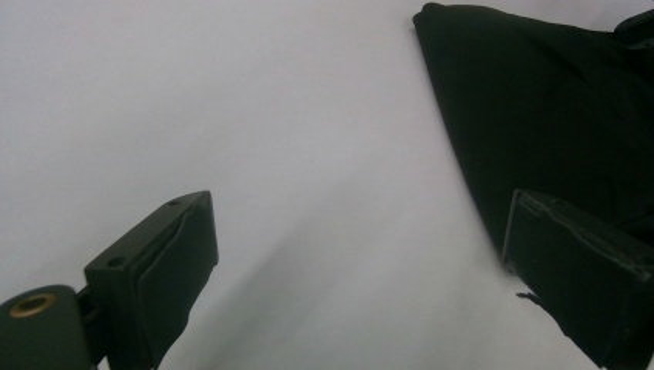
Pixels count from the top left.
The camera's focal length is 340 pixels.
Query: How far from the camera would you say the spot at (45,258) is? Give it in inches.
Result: Around 5.1 inches.
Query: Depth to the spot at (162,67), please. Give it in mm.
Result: Around 190 millimetres.
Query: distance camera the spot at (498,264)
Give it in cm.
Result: Around 16.7 centimetres.
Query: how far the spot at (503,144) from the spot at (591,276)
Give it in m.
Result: Around 0.161 metres.
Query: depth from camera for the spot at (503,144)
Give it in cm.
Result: Around 21.3 centimetres.
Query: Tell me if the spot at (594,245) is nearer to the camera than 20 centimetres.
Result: Yes.
